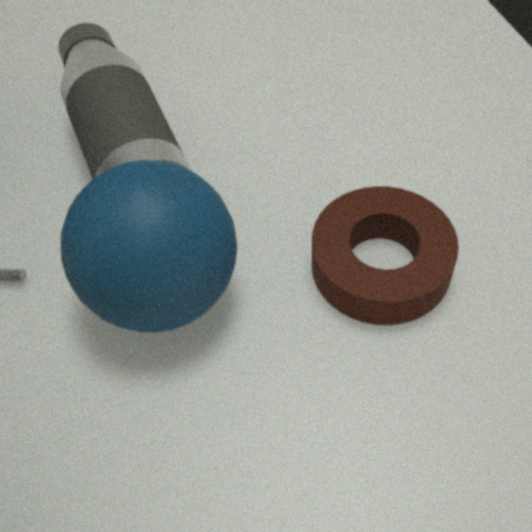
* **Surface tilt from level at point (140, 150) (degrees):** 4
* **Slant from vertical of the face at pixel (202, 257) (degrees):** 27
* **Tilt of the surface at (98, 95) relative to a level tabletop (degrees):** 16
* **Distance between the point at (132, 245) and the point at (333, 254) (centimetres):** 9.2
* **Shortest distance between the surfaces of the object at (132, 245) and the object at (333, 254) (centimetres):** 3.4
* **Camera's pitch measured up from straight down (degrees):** 36
